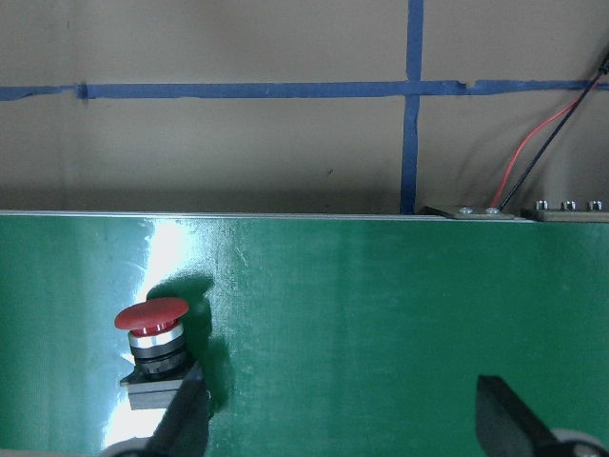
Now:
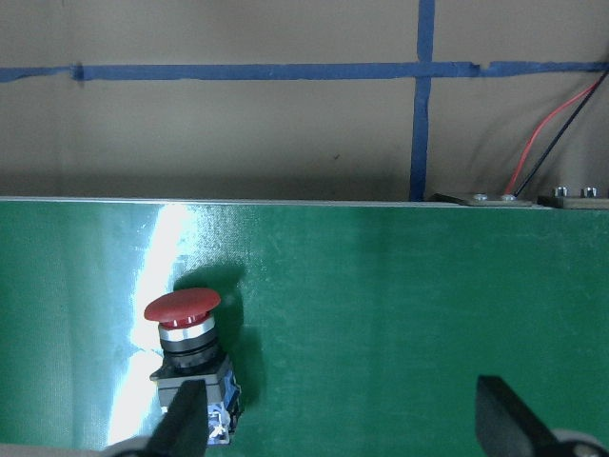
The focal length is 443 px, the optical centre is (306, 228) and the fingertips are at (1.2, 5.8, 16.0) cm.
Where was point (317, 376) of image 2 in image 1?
[283, 381]
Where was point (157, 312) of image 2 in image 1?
[127, 320]
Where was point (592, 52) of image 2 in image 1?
[573, 71]
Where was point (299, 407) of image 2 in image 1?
[266, 412]
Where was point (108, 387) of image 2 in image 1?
[83, 393]
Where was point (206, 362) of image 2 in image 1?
[174, 368]
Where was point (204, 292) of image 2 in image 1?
[173, 301]
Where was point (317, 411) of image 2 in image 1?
[283, 415]
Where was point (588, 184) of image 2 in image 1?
[568, 197]
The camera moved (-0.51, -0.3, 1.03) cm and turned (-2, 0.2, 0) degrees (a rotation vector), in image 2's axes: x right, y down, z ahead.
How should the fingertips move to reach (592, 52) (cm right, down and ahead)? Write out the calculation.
In image 1: (573, 71)
Lens distortion: small
Without the rotation = (573, 71) rotated by (2, -0.2, 0) degrees = (574, 54)
Shift in x = 574 - 592 = -18 px
Pixels from centre = 574 - 306 = 268 px
Depth = (focal length * move right - pixels from centre * move ahead) / shift = (443 * (-0.51) - 268 * 1.03) / (-18) = (-225.93 - 276.04) / (-18) = -501.97 / (-18) = 27.9 cm
Right of the camera ~ 18.2 cm
Down from the camera ~ -11.2 cm
Offset = (right, down, depth) - fingertips = (18.2, -11.2, 27.9) - (1.2, 5.8, 16.0) = (17.0, -17.0, 11.9) cm
Is that point where the fingertips would close? no
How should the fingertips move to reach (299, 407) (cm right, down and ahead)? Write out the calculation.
In image 1: (266, 412)
Lens distortion: too large to triangulate
Depth by eye ~ 25.4 cm
Right of the camera = (x - centre x) * depth / focal length = (299 - 306) * 25.4 / 443 = -0.4 cm
Down from the camera = (y - centre y) * depth / focal length = (407 - 228) * 25.4 / 443 = 10.3 cm
Offset = (right, down, depth) - fingertips = (-0.4, 10.3, 25.4) - (1.2, 5.8, 16.0) = (-1.6, 4.5, 9.4) cm
Is that point where the fingertips would close? no
